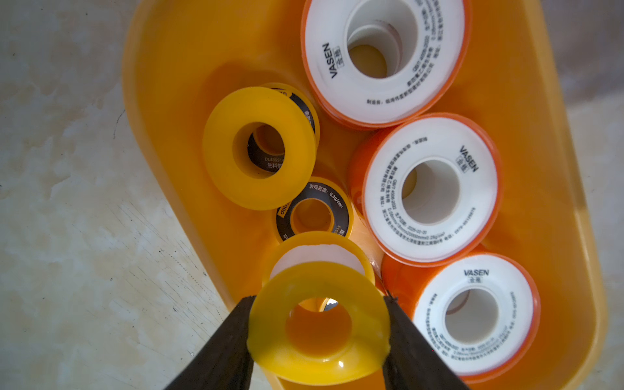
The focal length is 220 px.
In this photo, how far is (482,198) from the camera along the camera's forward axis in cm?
10.4

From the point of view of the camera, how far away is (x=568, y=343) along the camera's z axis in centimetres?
11.5

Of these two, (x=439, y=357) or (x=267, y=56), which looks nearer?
(x=439, y=357)

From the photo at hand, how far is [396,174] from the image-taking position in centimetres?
10.3

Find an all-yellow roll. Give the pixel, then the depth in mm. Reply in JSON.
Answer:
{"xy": [321, 366], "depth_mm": 81}

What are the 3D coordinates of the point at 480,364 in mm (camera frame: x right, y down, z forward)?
(90, 90, 118)

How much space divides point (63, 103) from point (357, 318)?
22.3cm

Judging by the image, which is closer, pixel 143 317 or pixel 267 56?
pixel 267 56

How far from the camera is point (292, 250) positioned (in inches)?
3.86

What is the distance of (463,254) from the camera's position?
10.8 centimetres

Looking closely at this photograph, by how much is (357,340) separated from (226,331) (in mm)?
46

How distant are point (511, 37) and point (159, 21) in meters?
0.14

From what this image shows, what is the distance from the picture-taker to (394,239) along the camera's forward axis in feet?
0.35

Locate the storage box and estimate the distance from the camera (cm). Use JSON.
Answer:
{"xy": [175, 67], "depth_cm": 9.7}

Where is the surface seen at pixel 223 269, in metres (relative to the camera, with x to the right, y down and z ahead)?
(-0.041, 0.035, 0.100)

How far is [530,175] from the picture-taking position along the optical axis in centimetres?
10.7

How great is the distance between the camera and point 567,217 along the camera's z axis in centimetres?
10.1

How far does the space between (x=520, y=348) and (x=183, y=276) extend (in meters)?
0.22

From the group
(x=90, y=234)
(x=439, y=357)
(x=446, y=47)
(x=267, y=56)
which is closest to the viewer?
(x=439, y=357)
